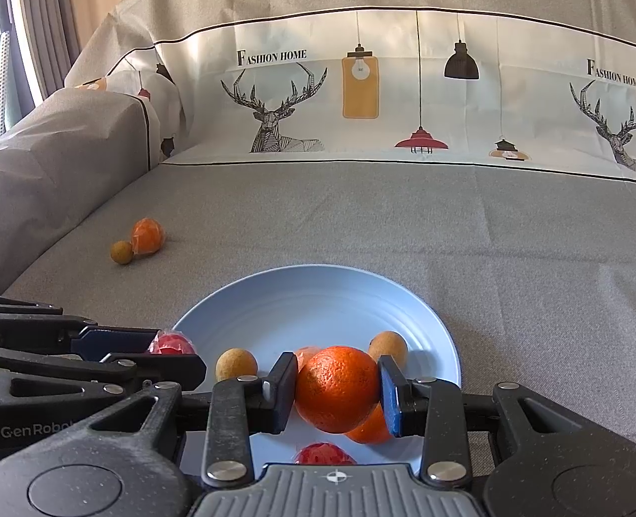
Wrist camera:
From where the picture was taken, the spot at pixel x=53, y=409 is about nine centimetres away.
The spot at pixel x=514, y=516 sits four centimetres from the camera.
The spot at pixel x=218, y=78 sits sixty-two centimetres from the camera.
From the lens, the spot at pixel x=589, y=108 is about forty-eight centimetres away.
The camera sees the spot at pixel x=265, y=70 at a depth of sixty centimetres.
